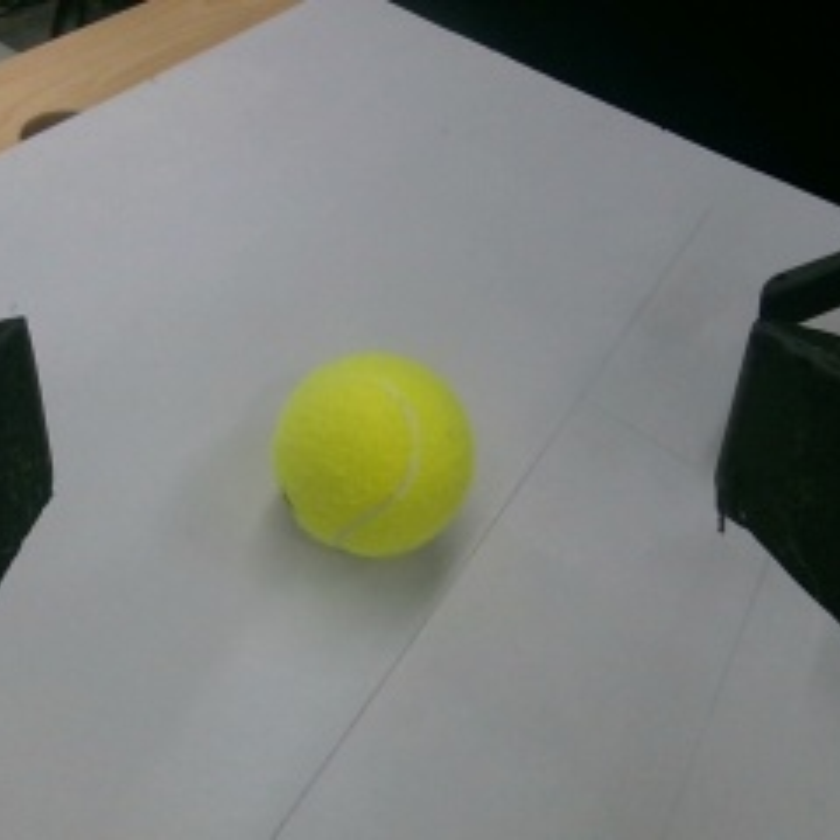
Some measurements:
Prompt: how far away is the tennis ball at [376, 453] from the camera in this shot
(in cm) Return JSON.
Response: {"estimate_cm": 22.3}

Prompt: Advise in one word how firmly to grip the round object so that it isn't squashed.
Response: Gently

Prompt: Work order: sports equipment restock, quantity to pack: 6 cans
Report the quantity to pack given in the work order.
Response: The quantity to pack is 6 cans.

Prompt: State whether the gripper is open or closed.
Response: The gripper is open.

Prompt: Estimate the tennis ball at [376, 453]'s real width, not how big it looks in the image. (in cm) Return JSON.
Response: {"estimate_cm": 6.4}

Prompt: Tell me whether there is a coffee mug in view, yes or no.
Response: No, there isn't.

